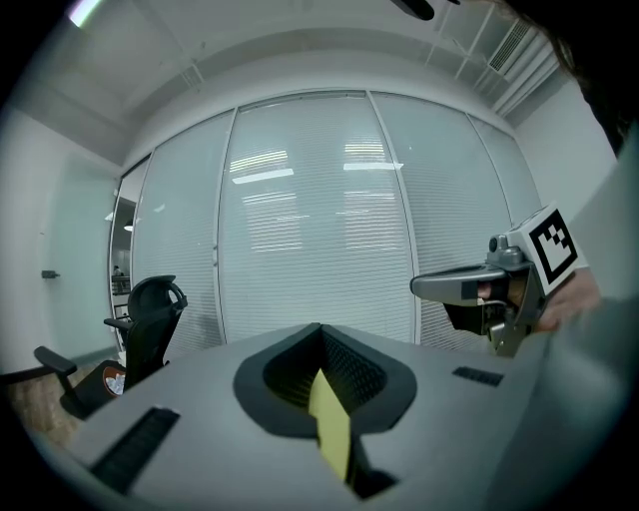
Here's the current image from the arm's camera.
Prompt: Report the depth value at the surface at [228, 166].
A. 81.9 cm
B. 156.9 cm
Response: A. 81.9 cm

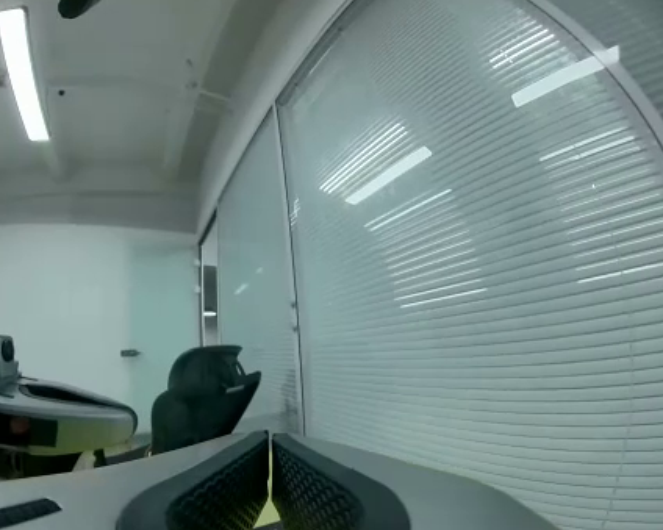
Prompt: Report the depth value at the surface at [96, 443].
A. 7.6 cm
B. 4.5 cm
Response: A. 7.6 cm

